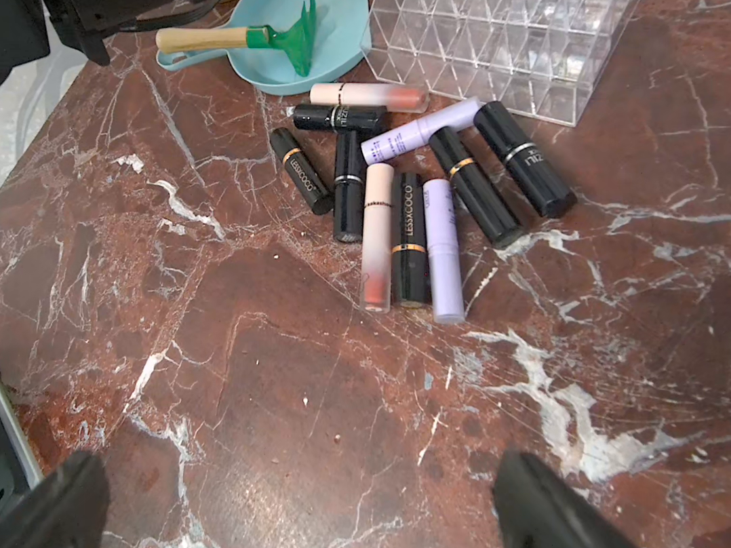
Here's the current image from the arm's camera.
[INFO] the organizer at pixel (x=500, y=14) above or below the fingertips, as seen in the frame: above
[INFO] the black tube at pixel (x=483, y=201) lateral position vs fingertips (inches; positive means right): 4
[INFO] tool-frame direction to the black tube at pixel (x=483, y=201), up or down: down
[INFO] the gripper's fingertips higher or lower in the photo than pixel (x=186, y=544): higher
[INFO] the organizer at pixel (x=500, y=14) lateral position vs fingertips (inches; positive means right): 5
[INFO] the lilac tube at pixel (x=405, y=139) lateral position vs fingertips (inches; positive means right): 3
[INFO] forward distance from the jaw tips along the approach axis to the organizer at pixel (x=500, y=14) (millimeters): 262
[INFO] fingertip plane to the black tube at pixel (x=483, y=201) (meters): 0.18
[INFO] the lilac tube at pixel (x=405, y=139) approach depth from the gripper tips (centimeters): 24
